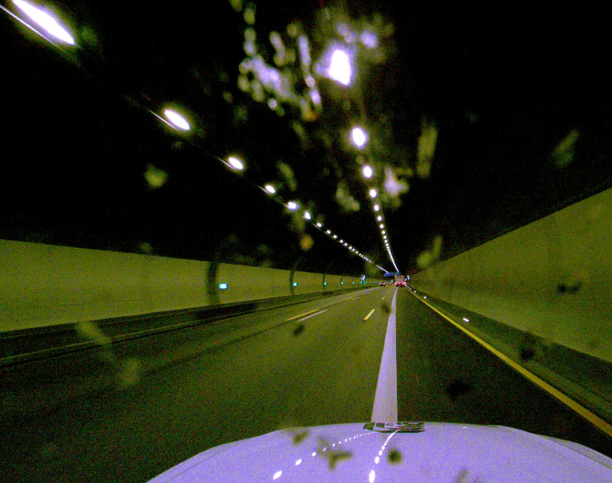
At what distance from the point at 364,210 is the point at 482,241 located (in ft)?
64.8

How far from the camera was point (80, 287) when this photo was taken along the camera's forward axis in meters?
17.7

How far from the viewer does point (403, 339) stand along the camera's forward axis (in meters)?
9.43

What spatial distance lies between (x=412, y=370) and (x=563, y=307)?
424cm

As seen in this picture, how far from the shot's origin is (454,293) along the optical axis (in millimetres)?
22313

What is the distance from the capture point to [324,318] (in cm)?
1585

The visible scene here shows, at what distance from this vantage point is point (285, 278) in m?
45.1

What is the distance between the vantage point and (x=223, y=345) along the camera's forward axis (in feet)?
31.0

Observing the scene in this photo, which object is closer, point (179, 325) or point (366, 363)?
point (366, 363)

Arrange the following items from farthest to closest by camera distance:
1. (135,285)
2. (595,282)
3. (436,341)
(135,285)
(436,341)
(595,282)

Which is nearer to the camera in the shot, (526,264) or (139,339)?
(526,264)

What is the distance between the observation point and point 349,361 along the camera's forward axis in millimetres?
6940

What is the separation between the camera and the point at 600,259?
239 inches

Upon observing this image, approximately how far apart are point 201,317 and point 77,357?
6.38 m

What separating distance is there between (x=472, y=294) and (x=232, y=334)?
11.6 meters

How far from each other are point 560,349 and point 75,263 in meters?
17.8

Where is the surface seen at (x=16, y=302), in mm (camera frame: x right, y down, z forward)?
(-9500, 2174, 15104)

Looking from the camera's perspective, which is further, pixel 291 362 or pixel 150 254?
pixel 150 254

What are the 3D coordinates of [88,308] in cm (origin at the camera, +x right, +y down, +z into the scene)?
(-869, 284, 1780)

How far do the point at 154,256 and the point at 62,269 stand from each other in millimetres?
5377

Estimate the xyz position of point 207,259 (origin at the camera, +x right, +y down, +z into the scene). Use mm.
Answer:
(-6257, 1318, 27237)

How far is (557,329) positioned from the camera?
733 cm

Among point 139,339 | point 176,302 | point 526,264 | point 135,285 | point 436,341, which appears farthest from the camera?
point 176,302
